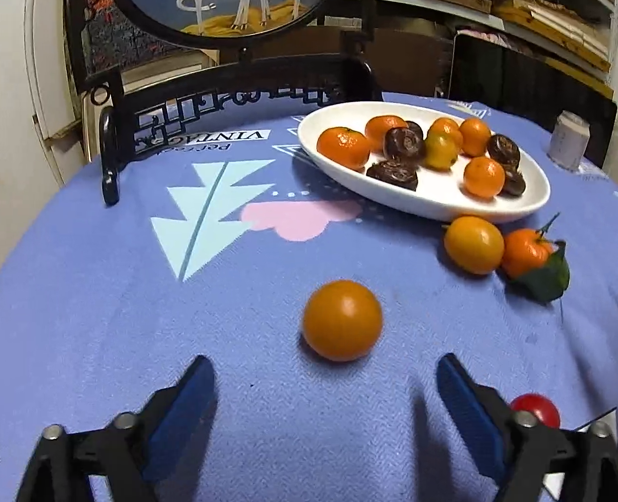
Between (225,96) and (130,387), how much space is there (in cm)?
34.0

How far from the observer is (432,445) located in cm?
10.1

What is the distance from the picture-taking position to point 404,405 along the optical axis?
4.63 inches

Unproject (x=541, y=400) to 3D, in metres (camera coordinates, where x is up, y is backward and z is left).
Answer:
(-0.063, -0.089, -0.101)

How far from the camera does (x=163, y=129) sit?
1.029ft

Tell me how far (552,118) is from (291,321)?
1.405 meters

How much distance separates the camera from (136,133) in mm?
299

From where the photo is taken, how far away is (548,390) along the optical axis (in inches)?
4.37

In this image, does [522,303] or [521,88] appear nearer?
[522,303]

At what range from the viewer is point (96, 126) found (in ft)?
3.142

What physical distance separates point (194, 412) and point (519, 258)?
0.637ft

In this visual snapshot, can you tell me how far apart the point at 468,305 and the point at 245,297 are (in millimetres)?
132

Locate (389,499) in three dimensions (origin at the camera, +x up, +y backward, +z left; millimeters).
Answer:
(-99, -86, -31)

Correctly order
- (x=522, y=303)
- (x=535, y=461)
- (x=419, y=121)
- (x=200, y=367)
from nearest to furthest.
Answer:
1. (x=535, y=461)
2. (x=200, y=367)
3. (x=522, y=303)
4. (x=419, y=121)

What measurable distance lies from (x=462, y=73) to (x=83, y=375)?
1.229 m

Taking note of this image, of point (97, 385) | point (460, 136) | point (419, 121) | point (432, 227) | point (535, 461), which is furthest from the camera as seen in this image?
point (419, 121)

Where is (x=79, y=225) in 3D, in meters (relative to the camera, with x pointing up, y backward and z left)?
(0.031, -0.231, 0.228)

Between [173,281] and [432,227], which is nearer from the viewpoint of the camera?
[173,281]

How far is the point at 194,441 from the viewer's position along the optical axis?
0.105m

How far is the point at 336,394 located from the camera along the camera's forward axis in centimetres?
12.3

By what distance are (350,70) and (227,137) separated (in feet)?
0.685

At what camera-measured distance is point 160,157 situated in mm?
314

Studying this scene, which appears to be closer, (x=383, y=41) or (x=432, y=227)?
(x=432, y=227)
